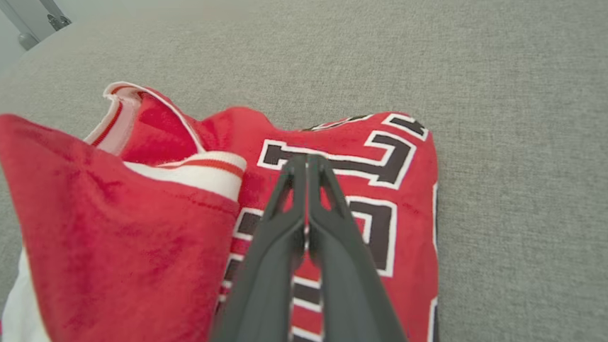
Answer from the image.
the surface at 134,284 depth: 12.5 cm
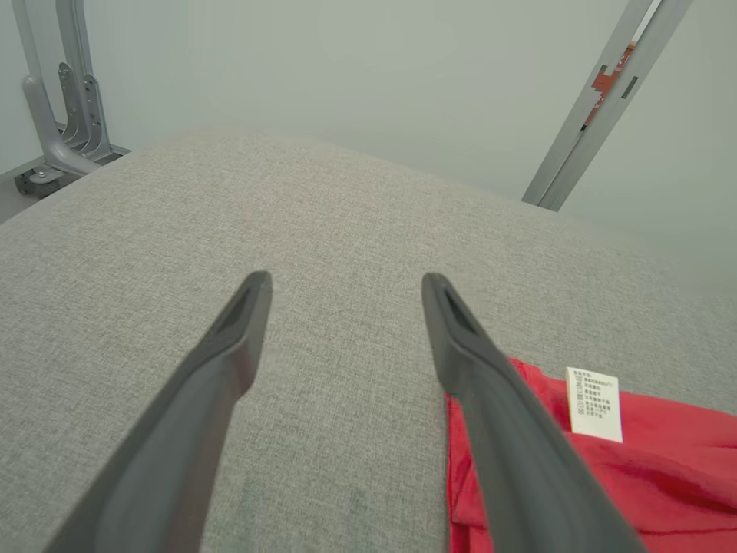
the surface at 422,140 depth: 70.9 cm
